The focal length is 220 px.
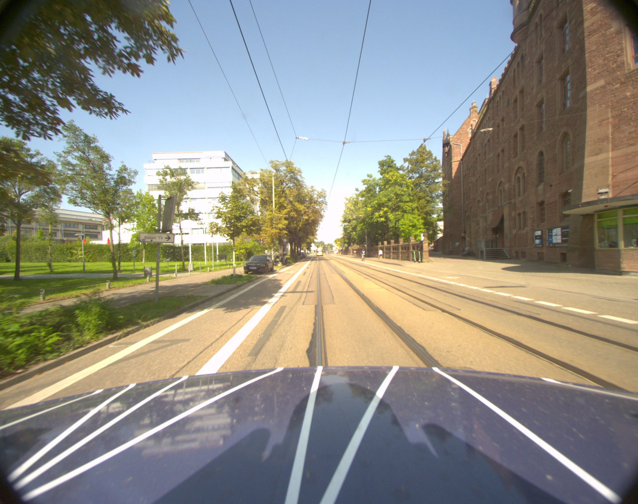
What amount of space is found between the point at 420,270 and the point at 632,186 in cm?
1114

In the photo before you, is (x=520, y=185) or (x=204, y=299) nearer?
(x=204, y=299)

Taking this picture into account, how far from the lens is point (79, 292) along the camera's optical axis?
32.3ft

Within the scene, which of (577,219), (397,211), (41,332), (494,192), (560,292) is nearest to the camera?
(41,332)

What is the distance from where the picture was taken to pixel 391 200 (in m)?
35.6

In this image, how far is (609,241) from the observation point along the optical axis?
37.3 feet

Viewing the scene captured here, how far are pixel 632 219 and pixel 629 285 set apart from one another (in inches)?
114

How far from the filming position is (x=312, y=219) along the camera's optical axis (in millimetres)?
33557

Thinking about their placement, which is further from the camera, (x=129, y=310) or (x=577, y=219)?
(x=577, y=219)

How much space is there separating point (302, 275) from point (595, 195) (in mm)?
17093

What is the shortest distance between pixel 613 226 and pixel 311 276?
14.5 metres

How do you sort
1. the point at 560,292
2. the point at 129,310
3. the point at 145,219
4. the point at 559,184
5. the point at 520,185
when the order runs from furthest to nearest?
the point at 145,219, the point at 520,185, the point at 559,184, the point at 560,292, the point at 129,310

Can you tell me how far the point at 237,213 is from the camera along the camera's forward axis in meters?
13.2

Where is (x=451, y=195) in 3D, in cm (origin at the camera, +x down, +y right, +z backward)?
(-1317, 2915, -4977)

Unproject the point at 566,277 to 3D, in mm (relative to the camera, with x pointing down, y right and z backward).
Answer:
(1081, 11802, -10721)

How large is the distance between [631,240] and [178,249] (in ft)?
162

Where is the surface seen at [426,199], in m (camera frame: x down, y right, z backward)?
(-10.74, 20.89, -43.96)

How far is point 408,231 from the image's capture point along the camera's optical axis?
32309 millimetres

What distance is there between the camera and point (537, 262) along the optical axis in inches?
697

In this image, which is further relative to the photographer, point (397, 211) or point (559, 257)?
point (397, 211)

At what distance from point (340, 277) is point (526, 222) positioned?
1840cm

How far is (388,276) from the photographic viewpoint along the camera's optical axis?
13.9 metres

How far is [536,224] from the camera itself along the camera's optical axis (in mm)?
17695
